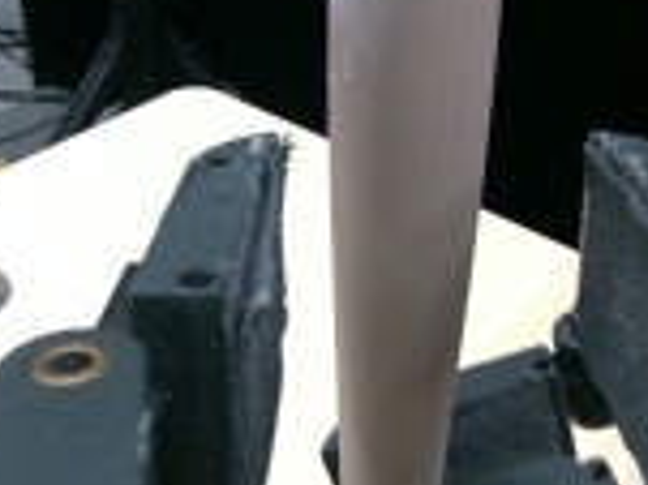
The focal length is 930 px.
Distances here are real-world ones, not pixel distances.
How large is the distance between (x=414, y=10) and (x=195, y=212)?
27 millimetres

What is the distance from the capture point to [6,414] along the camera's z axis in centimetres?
6.5

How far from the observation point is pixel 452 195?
0.099 metres

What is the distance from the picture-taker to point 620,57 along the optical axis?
1.049 m

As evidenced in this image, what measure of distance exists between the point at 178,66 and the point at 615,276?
149.3cm

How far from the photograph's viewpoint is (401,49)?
0.280 ft

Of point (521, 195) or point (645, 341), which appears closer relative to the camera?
point (645, 341)

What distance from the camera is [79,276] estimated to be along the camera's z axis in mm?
503

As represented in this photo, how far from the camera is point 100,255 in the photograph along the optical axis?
519mm

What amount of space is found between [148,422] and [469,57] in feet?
0.146

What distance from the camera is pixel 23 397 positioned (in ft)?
0.218

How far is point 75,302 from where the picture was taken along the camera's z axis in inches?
19.16

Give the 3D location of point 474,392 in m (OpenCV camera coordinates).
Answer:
(0.026, 0.026, 0.163)

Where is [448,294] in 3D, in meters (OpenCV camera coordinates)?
(0.015, 0.006, 0.115)

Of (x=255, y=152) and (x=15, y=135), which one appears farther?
(x=15, y=135)

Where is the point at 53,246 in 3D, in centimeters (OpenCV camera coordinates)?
(-14.9, 0.1, 52.4)

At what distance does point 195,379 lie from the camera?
7.5 centimetres

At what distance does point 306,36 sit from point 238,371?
4.404ft

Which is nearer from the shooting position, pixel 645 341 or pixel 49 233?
pixel 645 341

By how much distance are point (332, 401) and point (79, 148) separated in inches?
10.32

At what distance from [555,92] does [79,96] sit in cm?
75.7

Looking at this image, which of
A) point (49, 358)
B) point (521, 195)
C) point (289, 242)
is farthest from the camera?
point (521, 195)

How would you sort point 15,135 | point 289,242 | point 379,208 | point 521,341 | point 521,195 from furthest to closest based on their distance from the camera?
point 15,135 > point 521,195 > point 289,242 > point 521,341 > point 379,208
